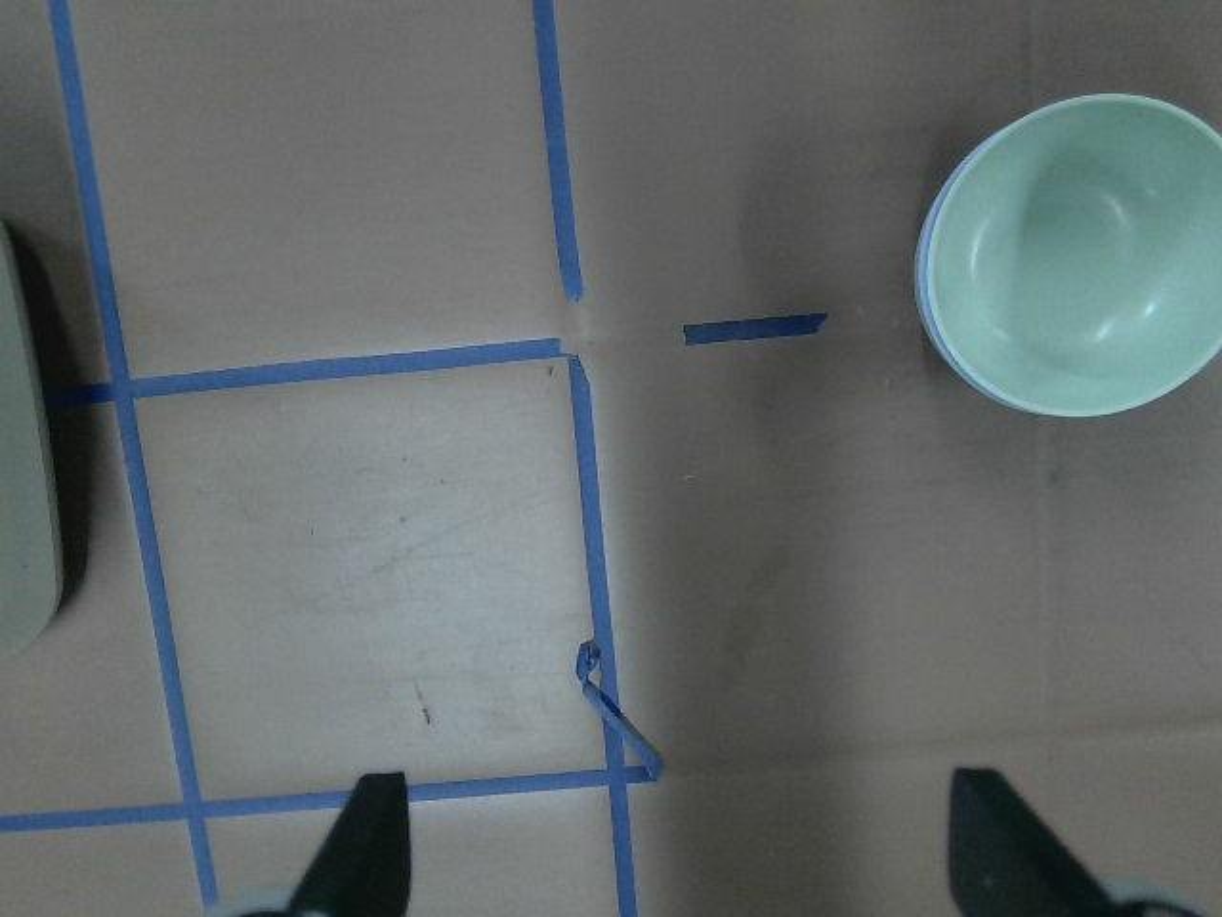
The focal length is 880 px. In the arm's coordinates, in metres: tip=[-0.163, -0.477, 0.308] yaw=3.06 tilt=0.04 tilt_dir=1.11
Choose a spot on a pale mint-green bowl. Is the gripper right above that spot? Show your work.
Pale mint-green bowl: pixel (1072, 249)
Spot straight below the gripper: (649, 484)
Gap right in the image ≈ 0.209 m
Gap up in the image ≈ 0.118 m
Image right, in the arm's axes = (cos(yaw), sin(yaw)) = (cos(3.06), sin(3.06)) = (-0.997, 0.082)
Image up, in the arm's axes = (-sin(yaw), cos(yaw)) = (-0.082, -0.997)
Move = gap right × image right + gap up × image up = 0.209 × (-0.997, 0.082) + 0.118 × (-0.082, -0.997) = (-0.218, -0.101) m
Target = tip + move = (-0.163, -0.477) + (-0.218, -0.101) = (-0.381, -0.578) m
Length of the move = √((-0.218)² + (-0.101)²) = 0.240 m
Lined up (within 0.02 m)? 0.240 ≥ 0.02, so no
